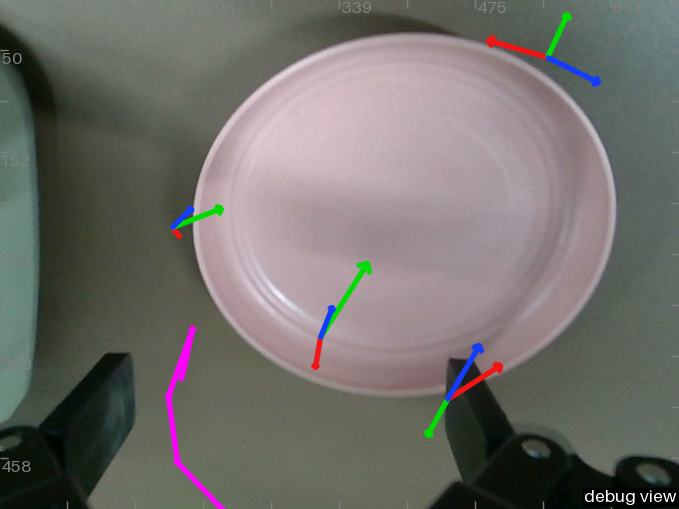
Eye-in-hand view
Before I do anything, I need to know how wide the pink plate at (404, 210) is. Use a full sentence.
The width of the pink plate at (404, 210) is 19.9 centimeters.
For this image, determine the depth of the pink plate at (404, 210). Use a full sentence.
The distance from the camera to the pink plate at (404, 210) is 27.3 centimeters.
